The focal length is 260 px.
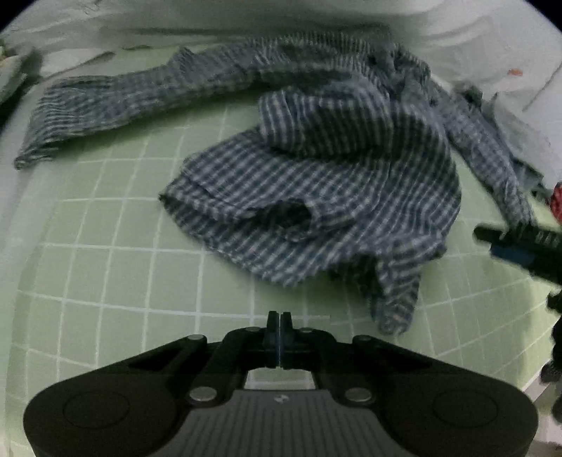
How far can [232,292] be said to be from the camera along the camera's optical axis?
17.3 cm

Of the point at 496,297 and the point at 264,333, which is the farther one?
the point at 496,297

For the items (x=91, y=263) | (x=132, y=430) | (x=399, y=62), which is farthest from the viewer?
(x=399, y=62)

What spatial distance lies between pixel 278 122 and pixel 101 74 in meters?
0.32

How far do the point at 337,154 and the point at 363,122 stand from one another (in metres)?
0.04

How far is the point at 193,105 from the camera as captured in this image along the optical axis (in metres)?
0.25

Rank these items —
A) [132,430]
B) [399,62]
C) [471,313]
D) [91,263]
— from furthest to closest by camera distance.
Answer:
[399,62] > [471,313] > [91,263] > [132,430]

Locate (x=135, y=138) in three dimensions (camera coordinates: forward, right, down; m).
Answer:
(0.213, -0.147, -0.113)

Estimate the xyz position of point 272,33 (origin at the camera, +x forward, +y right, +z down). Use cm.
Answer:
(34.1, -2.0, -38.1)

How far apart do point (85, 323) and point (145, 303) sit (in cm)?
5.0

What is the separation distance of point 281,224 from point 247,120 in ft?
0.47

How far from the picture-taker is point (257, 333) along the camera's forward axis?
0.336 feet

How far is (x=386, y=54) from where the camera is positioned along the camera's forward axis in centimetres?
30.3

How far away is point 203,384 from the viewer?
0.202ft

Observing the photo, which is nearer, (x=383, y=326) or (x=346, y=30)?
(x=383, y=326)

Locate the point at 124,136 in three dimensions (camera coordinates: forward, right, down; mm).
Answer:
(212, -161, -117)

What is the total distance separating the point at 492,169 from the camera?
31.0 cm

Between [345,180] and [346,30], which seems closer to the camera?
[345,180]

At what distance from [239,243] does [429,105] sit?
34.6 cm

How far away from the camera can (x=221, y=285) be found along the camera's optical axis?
0.17 m

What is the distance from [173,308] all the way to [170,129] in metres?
0.18

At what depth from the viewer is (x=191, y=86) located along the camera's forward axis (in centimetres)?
22.4

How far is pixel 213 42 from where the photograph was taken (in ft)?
1.13
